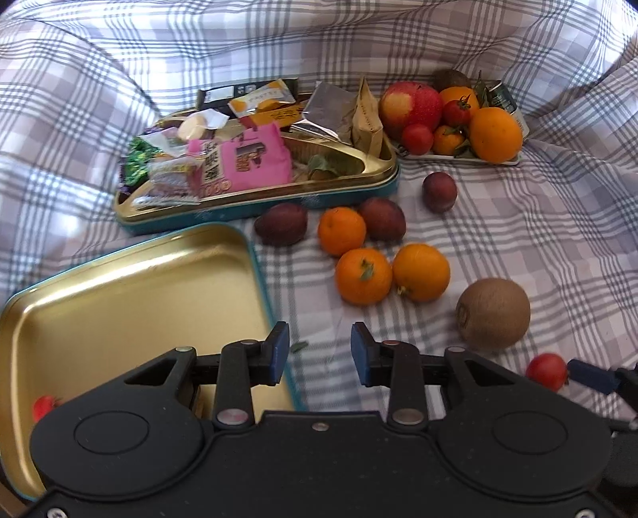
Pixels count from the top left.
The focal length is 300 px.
Prompt: Which way does the kiwi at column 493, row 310 slide in the picture if it's pulled toward the tangerine at column 362, row 272, left or right?
Response: Left

Prompt: Is the kiwi lost if only the right half of the frame is kept?
Response: No

Prompt: Does hugging the left side of the frame give less or more clearance from the small red tomato at column 457, row 114 than hugging the right side?
Response: More

